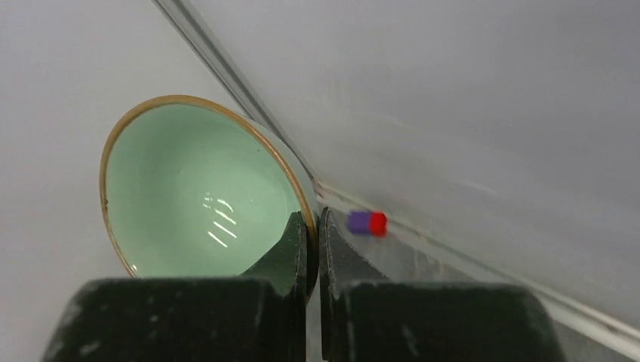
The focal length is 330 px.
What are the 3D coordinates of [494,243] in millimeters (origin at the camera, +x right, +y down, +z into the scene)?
(220, 77, 405)

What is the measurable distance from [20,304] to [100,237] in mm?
116

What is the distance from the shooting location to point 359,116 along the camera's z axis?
0.363 meters

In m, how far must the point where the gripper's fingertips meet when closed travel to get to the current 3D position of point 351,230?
0.411

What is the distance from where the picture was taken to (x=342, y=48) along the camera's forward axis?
11.20 inches

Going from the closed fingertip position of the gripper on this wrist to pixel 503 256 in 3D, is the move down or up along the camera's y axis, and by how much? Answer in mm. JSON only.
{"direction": "down", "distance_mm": 78}

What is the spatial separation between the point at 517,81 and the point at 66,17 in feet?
1.446

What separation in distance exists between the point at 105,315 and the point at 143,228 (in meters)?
0.160

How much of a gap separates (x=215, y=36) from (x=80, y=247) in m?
0.338

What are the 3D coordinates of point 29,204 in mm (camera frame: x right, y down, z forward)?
(-345, 26, 386)

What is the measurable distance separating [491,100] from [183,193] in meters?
0.212

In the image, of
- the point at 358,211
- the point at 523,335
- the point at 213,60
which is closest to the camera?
the point at 523,335

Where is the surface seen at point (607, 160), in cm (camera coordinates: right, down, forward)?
(18.7, -1.4, 20.9)

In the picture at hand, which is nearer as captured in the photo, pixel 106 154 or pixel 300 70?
pixel 106 154

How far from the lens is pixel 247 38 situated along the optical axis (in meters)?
0.374

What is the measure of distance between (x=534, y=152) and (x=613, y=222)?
85 mm

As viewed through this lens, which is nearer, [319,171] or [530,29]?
[530,29]

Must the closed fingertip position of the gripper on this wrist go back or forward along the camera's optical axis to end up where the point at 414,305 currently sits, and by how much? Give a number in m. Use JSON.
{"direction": "back", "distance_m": 0.117}

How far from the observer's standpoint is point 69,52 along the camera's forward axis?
1.191 ft

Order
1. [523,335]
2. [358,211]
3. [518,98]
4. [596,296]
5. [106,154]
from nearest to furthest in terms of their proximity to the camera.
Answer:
[523,335] → [106,154] → [518,98] → [596,296] → [358,211]

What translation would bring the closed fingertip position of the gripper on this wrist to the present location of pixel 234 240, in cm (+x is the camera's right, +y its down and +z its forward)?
(-4.5, 1.6, 3.2)

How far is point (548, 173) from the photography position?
0.829 feet

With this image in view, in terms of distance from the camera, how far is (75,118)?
388 millimetres

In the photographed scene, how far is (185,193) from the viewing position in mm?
180

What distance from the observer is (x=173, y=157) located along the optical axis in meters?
0.169

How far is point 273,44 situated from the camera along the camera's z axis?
0.349 m

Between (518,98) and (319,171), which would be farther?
(319,171)
